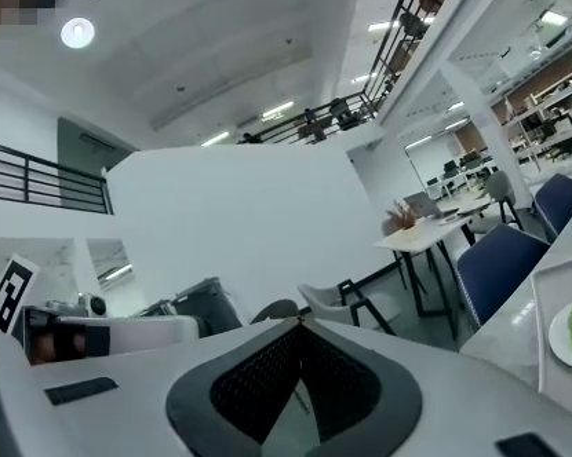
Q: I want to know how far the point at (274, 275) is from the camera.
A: Looking through the camera, the point at (274, 275) is about 9.4 feet away.
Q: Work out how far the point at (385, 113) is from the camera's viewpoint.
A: By my estimate, the point at (385, 113) is 13.1 feet from the camera.
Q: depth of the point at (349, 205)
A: In this image, the depth of the point at (349, 205) is roughly 9.6 feet.
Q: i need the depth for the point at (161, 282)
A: The estimated depth of the point at (161, 282) from the camera is 9.5 feet.
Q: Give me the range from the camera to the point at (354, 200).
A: The point at (354, 200) appears at a camera distance of 9.7 feet.
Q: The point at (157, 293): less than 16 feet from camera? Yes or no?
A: yes
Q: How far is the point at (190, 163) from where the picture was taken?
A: From where the picture was taken, the point at (190, 163) is about 9.9 feet away.
